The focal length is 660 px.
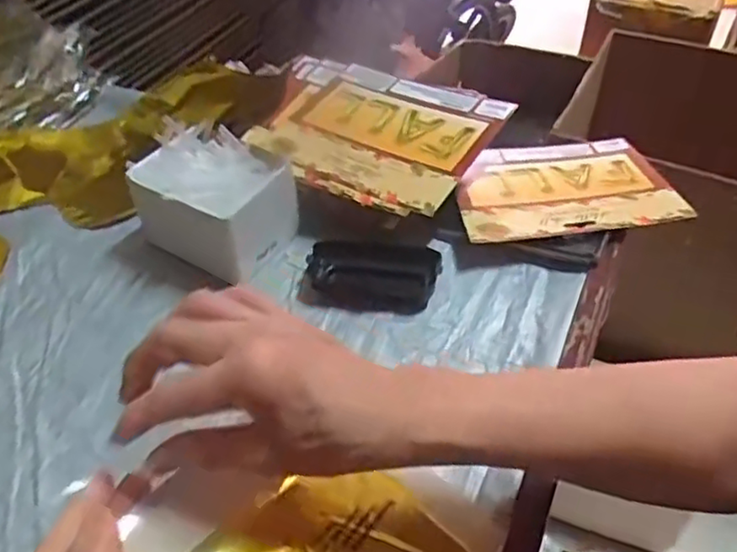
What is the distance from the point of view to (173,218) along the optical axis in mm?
572

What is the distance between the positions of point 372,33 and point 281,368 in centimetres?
127.0

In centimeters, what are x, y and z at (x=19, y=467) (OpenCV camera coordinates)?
(-24.6, 13.5, 46.4)

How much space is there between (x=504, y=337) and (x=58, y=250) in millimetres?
425

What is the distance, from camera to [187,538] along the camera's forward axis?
35.3cm

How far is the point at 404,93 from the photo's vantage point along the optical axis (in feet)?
2.177

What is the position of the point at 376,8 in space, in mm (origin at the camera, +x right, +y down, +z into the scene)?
(15, -534, 1312)

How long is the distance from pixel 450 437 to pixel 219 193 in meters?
0.320

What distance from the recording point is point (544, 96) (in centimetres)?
154.3

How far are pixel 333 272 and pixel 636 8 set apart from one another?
1133mm

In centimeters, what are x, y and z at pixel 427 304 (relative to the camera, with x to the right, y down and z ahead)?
(4.9, 2.3, 54.5)

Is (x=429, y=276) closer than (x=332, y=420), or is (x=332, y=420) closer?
(x=332, y=420)

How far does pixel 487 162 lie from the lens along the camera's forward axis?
0.660m

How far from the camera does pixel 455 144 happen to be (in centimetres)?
59.8

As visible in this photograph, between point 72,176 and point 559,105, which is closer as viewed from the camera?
point 72,176

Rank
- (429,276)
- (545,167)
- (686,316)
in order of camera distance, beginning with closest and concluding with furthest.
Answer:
(429,276) < (545,167) < (686,316)

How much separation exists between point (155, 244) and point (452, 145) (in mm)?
291

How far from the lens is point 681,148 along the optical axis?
72.64 inches

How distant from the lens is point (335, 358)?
31.7 cm

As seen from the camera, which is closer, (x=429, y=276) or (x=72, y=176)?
(x=429, y=276)

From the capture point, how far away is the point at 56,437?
479mm

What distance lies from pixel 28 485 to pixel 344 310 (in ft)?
0.860

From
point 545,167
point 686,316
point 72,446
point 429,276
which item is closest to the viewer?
point 72,446
